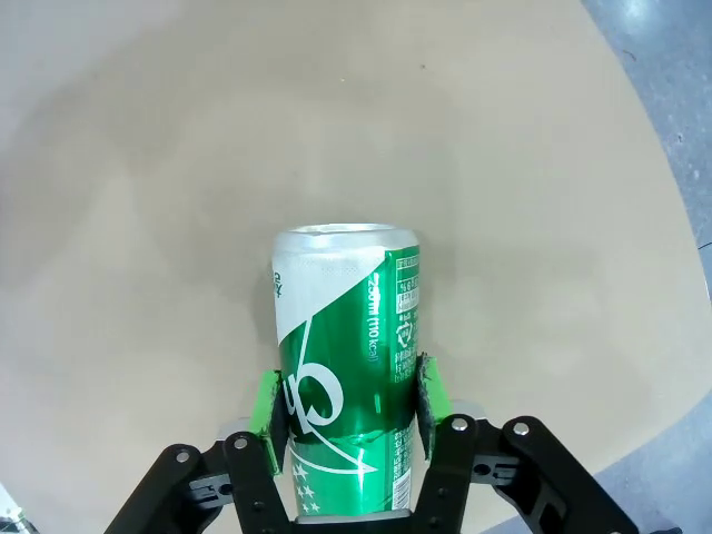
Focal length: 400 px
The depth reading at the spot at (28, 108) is 18 cm.
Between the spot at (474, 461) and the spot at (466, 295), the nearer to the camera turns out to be the spot at (474, 461).
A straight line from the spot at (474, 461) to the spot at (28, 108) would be 30 cm long.
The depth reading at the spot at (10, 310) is 21 cm.
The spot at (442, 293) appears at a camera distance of 17 cm.
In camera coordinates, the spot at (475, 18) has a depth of 15 cm.
